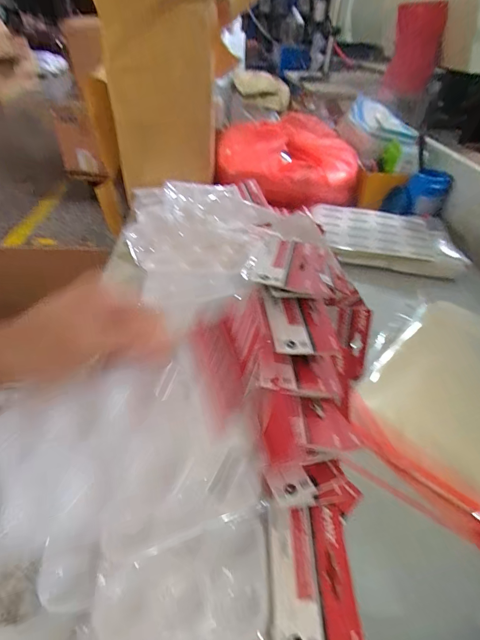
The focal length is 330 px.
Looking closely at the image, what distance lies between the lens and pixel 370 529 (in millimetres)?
329

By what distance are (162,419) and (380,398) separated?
34.0cm

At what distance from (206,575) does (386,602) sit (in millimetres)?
163

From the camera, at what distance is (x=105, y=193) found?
0.865 metres

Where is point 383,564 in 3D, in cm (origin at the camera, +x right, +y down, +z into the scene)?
(13.1, 22.4, 30.9)

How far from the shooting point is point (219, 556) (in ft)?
0.829

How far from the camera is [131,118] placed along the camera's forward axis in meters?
0.875

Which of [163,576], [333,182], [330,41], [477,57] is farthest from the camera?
[330,41]

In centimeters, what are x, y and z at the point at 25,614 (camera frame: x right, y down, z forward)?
(-17.6, 24.1, 26.7)

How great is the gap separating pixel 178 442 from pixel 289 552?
0.149 metres

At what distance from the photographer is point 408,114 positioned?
1.236 meters

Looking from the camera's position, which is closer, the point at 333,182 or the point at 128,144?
the point at 333,182

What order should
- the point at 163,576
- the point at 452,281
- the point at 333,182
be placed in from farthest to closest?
the point at 333,182
the point at 452,281
the point at 163,576

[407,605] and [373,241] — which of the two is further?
[373,241]

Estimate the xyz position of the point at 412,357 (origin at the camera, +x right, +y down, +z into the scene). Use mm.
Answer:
(254, 56, 503)

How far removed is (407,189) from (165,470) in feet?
2.759

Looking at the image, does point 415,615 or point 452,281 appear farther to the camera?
point 452,281

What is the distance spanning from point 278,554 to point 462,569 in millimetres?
183

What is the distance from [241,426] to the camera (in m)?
0.192

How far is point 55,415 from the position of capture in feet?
0.664

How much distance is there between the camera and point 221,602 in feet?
0.779

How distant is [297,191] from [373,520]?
69.6 cm

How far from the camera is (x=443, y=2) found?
1583mm
